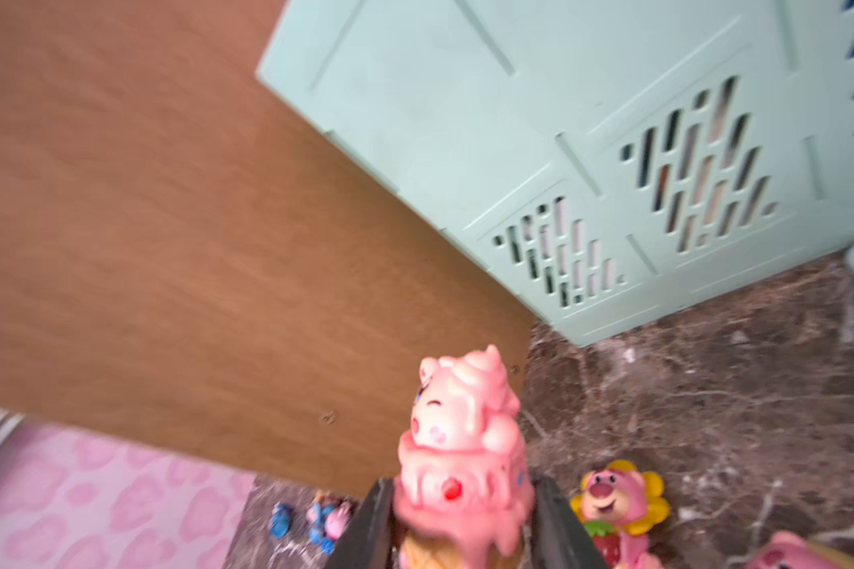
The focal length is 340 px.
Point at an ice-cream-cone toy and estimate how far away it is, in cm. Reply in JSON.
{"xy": [462, 487], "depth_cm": 7.7}
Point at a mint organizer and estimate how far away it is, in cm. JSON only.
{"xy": [638, 151], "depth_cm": 16.4}
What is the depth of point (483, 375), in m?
0.086
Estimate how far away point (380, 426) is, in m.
0.220
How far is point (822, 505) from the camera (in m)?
0.161
